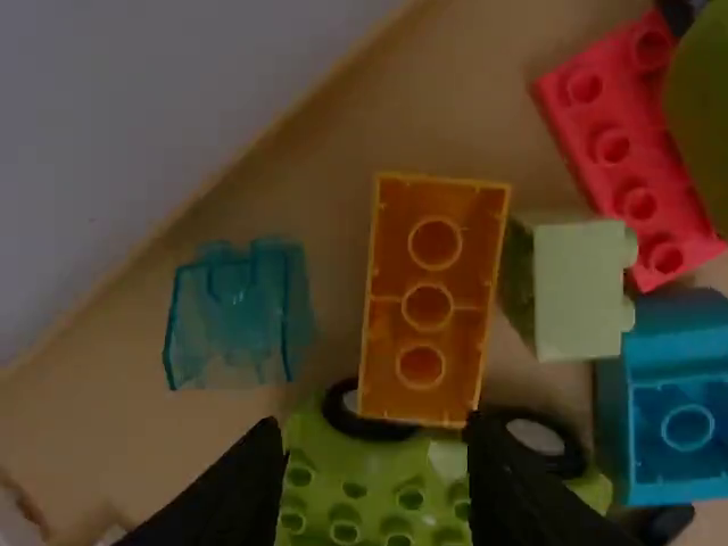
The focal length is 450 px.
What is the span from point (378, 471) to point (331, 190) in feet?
0.266

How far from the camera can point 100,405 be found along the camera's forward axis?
0.153 meters

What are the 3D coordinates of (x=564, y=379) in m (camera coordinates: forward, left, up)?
(0.136, -0.059, -0.031)

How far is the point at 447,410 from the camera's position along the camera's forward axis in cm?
12.2

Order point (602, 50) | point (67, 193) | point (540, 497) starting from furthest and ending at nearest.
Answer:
point (67, 193), point (602, 50), point (540, 497)

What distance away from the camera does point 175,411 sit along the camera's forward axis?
0.151 m

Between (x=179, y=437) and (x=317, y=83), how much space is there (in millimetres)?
125

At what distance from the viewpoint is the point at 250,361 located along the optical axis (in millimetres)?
126

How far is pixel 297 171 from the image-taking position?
0.129 m

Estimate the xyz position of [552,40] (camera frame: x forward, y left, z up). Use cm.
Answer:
(11.6, -4.7, 6.2)

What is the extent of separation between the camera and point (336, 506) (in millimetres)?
129

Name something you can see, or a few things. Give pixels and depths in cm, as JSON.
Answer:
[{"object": "upturned orange block", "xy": [429, 303], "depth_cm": 11.7}]

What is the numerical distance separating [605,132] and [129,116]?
134 mm

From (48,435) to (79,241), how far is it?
7.3cm

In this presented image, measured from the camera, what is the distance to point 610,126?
0.366 feet

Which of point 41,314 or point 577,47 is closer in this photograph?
point 577,47

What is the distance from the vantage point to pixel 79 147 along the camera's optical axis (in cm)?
13.6

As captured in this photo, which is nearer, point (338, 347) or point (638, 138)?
point (638, 138)
